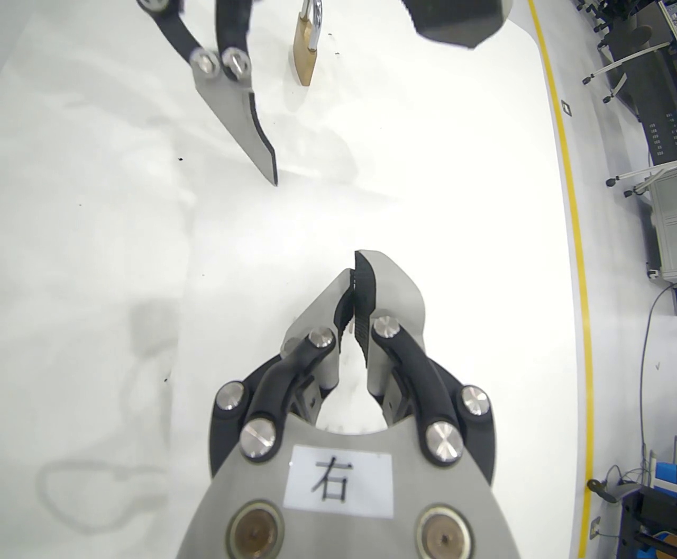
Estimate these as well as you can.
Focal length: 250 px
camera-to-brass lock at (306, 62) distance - 206mm.
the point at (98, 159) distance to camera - 160mm.
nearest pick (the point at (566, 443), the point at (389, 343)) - The point at (389, 343).
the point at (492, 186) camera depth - 289mm.
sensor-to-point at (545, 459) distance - 254mm.
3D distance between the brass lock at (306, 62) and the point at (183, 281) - 203mm.
